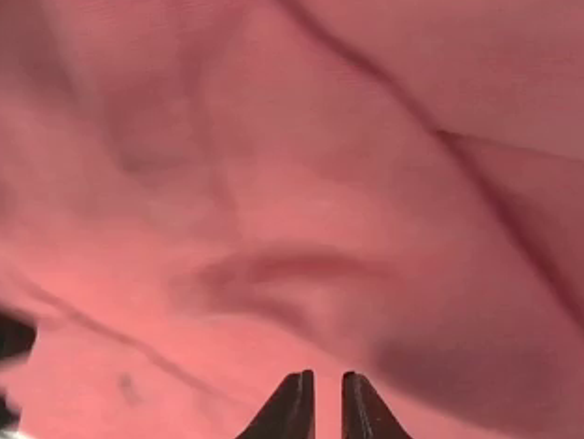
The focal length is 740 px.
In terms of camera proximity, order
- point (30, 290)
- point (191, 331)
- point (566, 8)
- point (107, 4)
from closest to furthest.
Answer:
point (566, 8), point (107, 4), point (191, 331), point (30, 290)

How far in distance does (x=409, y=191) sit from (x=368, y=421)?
2.11 inches

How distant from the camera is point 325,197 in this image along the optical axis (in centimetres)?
15.9

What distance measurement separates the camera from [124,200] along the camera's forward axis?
188 millimetres

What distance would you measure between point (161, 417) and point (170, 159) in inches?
3.79

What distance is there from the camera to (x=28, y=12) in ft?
0.58

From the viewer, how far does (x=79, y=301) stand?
0.712 ft

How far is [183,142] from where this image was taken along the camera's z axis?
0.16 meters

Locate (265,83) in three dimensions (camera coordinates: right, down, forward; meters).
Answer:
(-0.005, -0.027, 0.152)

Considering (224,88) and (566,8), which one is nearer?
(566,8)

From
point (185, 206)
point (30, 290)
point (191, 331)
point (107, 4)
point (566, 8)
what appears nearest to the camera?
point (566, 8)

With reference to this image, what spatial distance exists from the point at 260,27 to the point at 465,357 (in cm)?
8.1

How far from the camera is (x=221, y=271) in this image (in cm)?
18.3

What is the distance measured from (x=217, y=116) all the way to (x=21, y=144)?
0.07m

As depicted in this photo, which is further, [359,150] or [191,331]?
[191,331]

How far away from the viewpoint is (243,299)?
0.18m

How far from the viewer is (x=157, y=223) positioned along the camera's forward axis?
0.18m

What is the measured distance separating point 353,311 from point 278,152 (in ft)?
0.13

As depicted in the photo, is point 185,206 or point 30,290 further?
point 30,290

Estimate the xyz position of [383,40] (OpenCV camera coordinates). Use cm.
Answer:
(1.7, -3.3, 14.0)

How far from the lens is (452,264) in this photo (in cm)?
15.1

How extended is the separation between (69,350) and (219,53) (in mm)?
122

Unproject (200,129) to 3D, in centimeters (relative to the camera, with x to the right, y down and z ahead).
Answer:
(-1.9, -1.9, 16.1)
